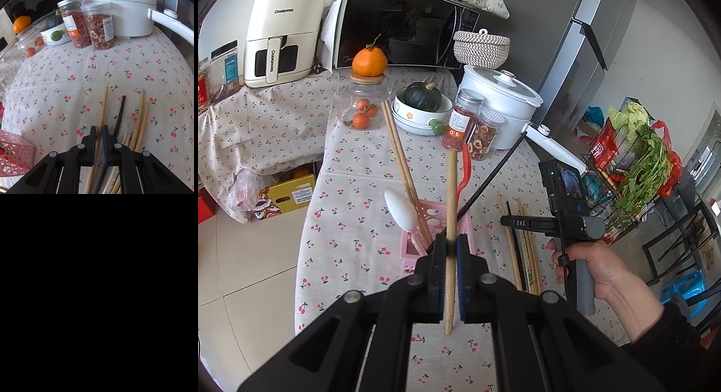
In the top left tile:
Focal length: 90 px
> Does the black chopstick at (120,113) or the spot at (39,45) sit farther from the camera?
the spot at (39,45)
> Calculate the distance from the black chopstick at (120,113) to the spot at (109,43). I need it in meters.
0.162 m
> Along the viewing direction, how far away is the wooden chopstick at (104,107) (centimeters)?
13.9 cm
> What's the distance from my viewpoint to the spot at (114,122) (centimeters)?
12.7 cm
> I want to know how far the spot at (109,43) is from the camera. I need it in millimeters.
188 mm
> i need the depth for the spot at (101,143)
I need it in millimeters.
118 mm
